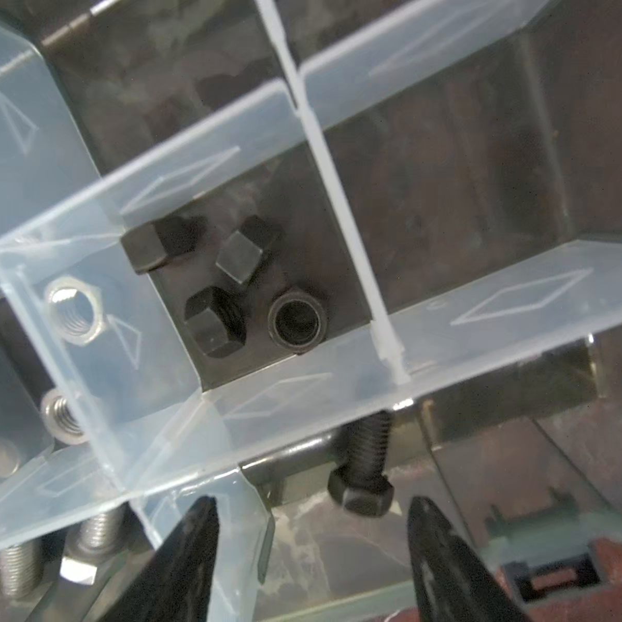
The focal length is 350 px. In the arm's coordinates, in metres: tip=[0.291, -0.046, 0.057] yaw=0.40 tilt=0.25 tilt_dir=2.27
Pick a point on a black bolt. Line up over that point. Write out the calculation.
Black bolt: at (359, 469)
Spot straight below the gripper: (322, 416)
Offset right in the picture ≈ 0.015 m
Offset up in the picture ≈ -0.008 m
Picture right, in the arm's axes = (cos(yaw), sin(yaw)) = (cos(0.40), sin(0.40)) = (0.921, 0.389)
Picture up, in the arm's axes = (-sin(yaw), cos(yaw)) = (-0.389, 0.921)
Move = offset right * picture right + offset up * picture up = 0.015 * (0.921, 0.389) + (-0.008) * (-0.389, 0.921) = (0.017, -0.002) m
Goal = tip + move = (0.291, -0.046) + (0.017, -0.002) = (0.308, -0.048) m
Distance to move = sqrt(0.017^2 + (-0.002)^2) = 0.017 m
Lined up already (within 0.02 m)? 0.017 < 0.02, so yes
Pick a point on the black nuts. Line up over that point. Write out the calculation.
Black nuts: at (242, 256)
Spot straight below the gripper: (322, 416)
Offset right in the picture ≈ -0.024 m
Offset up in the picture ≈ 0.061 m
Picture right, in the arm's axes = (cos(yaw), sin(yaw)) = (cos(0.40), sin(0.40)) = (0.921, 0.389)
Picture up, in the arm's axes = (-sin(yaw), cos(yaw)) = (-0.389, 0.921)
Move = offset right * picture right + offset up * picture up = -0.024 * (0.921, 0.389) + 0.061 * (-0.389, 0.921) = (-0.046, 0.047) m
Goal = tip + move = (0.291, -0.046) + (-0.046, 0.047) = (0.245, 0.001) m
Distance to move = sqrt((-0.046)^2 + 0.047^2) = 0.066 m
Lined up already (within 0.02 m)? 0.066 >= 0.02, so no
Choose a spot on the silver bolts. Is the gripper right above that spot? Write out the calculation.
Silver bolts: at (93, 544)
Spot straight below the gripper: (322, 416)
Offset right in the picture ≈ -0.092 m
Offset up in the picture ≈ -0.048 m
Picture right, in the arm's axes = (cos(yaw), sin(yaw)) = (cos(0.40), sin(0.40)) = (0.921, 0.389)
Picture up, in the arm's axes = (-sin(yaw), cos(yaw)) = (-0.389, 0.921)
Move = offset right * picture right + offset up * picture up = -0.092 * (0.921, 0.389) + (-0.048) * (-0.389, 0.921) = (-0.066, -0.080) m
Goal = tip + move = (0.291, -0.046) + (-0.066, -0.080) = (0.225, -0.126) m
Distance to move = sqrt((-0.066)^2 + (-0.080)^2) = 0.104 m
Lined up (within 0.02 m)? 0.104 >= 0.02, so no
